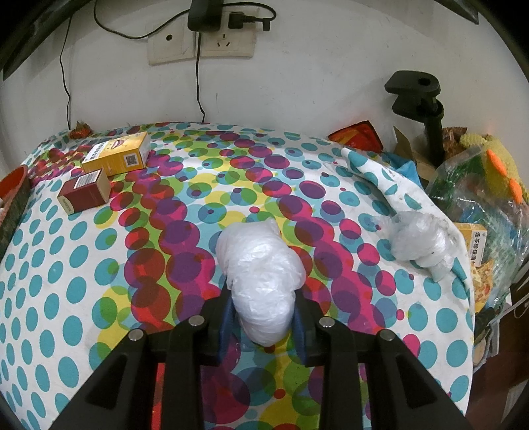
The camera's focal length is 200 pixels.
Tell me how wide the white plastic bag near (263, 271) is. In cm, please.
3.8 cm.
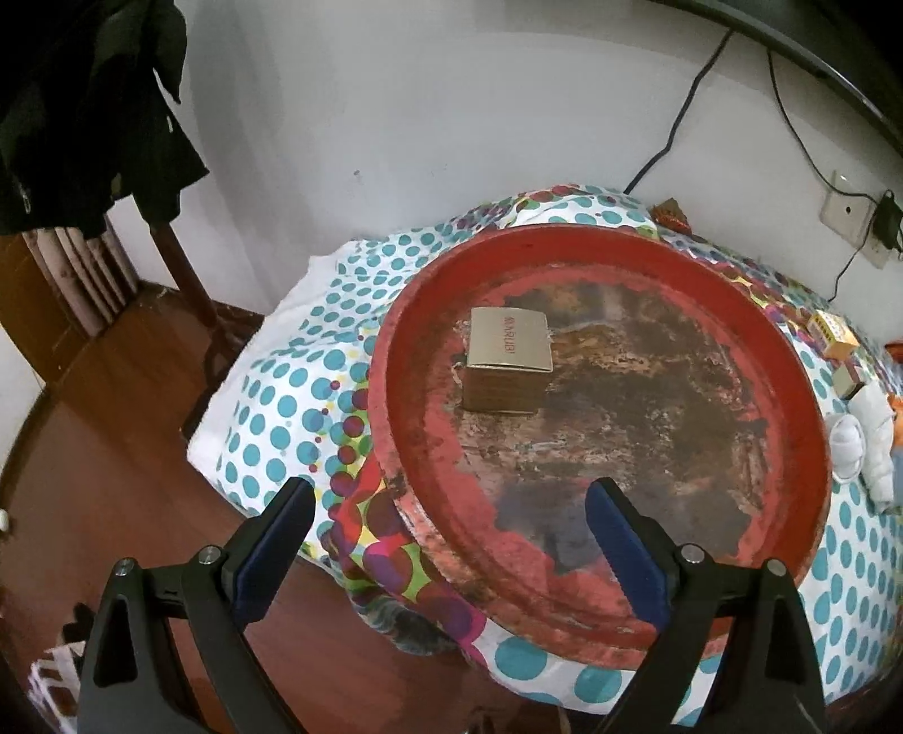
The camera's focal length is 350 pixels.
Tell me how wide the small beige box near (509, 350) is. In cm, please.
4.3 cm.
